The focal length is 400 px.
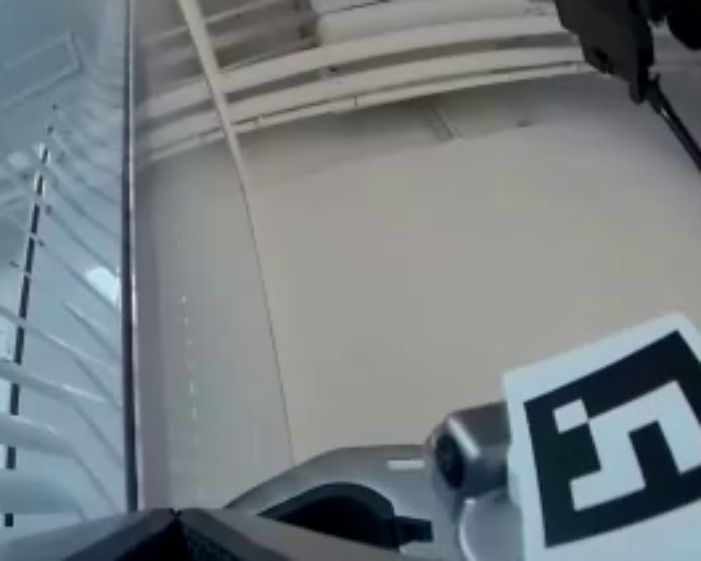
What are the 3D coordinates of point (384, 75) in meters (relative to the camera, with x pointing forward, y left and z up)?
(1.832, -0.205, 0.918)

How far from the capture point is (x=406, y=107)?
2193 mm

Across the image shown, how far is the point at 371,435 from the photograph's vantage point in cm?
145.2

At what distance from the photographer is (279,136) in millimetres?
1981

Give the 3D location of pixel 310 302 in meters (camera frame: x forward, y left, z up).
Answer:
(1.665, 0.156, -0.091)

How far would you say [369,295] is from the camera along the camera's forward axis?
5.656ft

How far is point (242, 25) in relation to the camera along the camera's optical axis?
192.3 centimetres

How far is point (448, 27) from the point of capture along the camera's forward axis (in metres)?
1.839

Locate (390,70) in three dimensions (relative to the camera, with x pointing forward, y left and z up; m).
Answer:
(1.842, -0.233, 0.948)

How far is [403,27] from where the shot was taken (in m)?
1.822

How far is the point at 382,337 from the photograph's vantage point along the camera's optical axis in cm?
164.5

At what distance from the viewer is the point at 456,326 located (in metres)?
1.714
